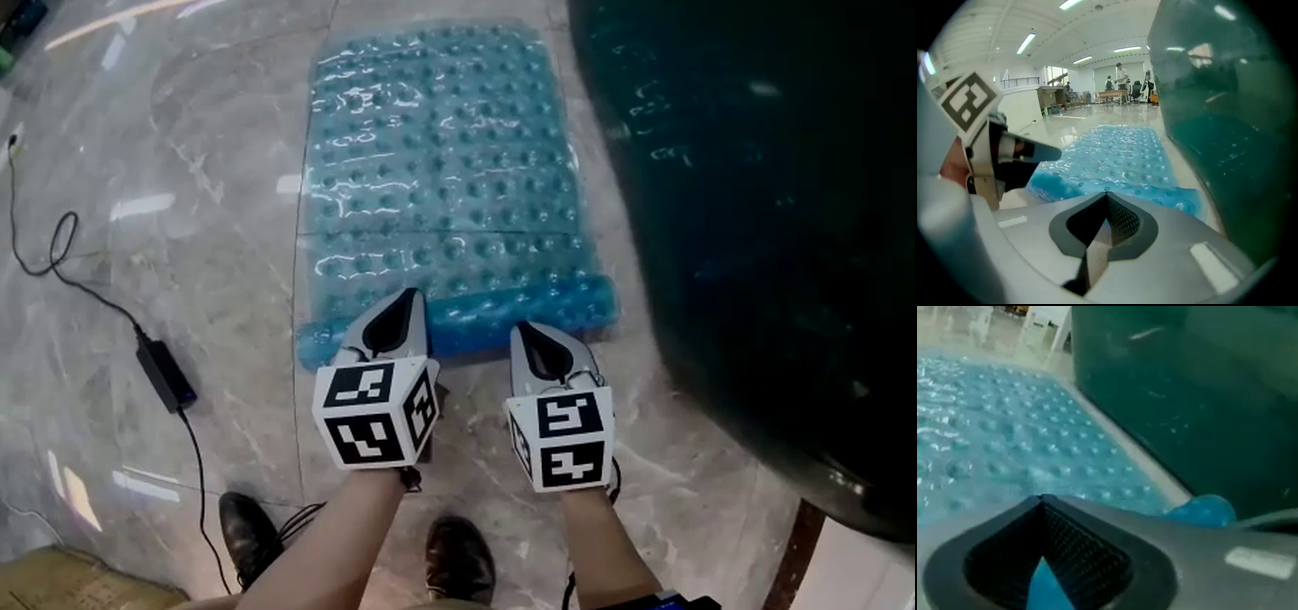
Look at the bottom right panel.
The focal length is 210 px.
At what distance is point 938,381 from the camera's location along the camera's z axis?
253mm

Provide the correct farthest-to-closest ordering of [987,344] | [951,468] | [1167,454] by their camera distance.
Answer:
[987,344] > [1167,454] > [951,468]

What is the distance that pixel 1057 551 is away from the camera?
103 mm

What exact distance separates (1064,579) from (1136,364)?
412 mm

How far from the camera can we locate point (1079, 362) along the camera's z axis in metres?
0.539

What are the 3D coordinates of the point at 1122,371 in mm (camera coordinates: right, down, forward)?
(41, -187, 449)

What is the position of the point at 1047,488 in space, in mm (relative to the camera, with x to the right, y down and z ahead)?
(-64, 37, 235)

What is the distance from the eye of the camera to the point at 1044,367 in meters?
0.613

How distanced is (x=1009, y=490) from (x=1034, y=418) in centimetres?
16.6

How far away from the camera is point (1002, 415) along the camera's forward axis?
0.942 ft

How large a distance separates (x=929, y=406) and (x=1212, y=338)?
0.445 metres

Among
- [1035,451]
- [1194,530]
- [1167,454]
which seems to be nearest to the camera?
[1194,530]

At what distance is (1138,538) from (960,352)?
1.834ft

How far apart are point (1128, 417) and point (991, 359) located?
0.386 m

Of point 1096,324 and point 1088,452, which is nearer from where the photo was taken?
point 1088,452

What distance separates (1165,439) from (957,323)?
93.8cm

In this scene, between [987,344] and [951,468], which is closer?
[951,468]

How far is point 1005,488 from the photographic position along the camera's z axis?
0.200 meters

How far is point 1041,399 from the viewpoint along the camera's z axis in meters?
0.403

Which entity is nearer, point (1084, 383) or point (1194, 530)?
point (1194, 530)

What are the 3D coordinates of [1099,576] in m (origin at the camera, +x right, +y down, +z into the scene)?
(-0.001, 0.045, 0.082)

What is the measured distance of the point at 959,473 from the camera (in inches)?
6.92

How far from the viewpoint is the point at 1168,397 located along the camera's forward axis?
395 millimetres
